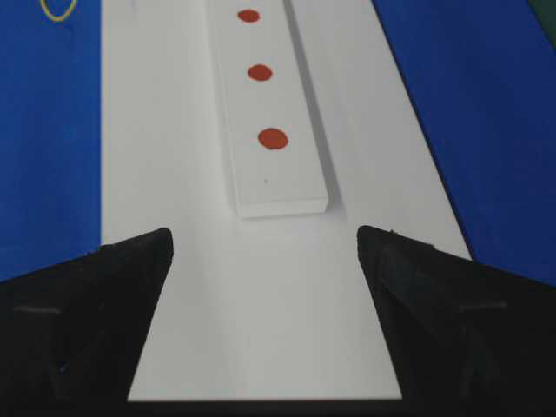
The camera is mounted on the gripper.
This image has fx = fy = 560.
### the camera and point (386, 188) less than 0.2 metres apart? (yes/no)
no

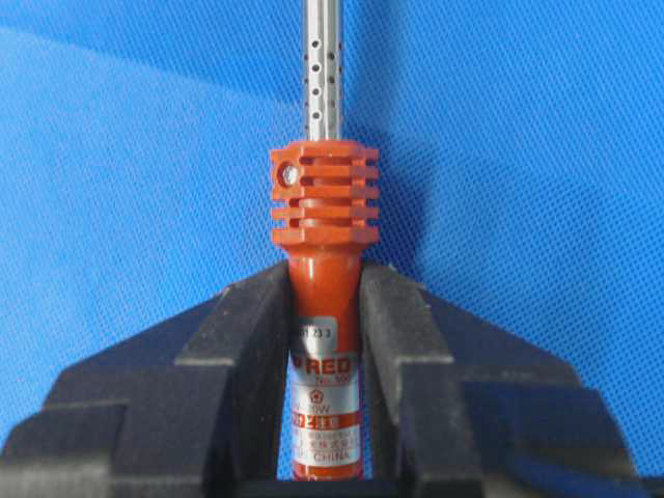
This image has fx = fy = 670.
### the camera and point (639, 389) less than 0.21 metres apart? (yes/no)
yes

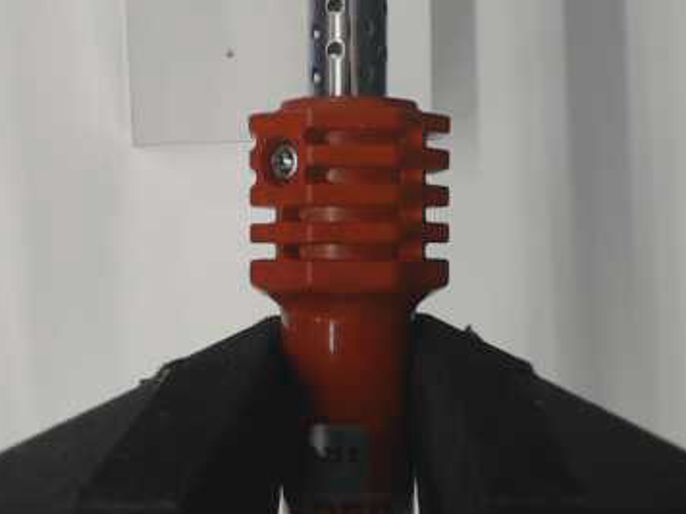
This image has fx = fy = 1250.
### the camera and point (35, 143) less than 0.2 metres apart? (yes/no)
no

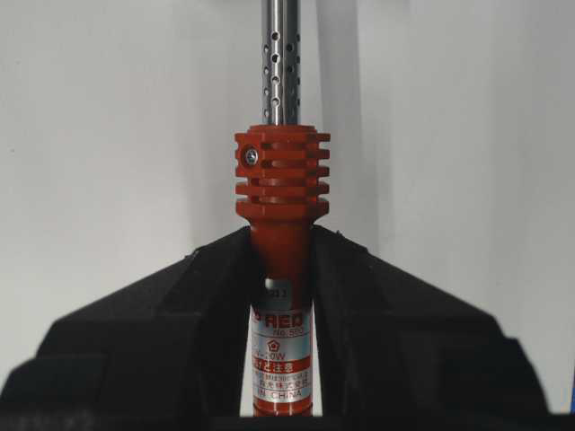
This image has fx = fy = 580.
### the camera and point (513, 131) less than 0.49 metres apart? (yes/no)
yes

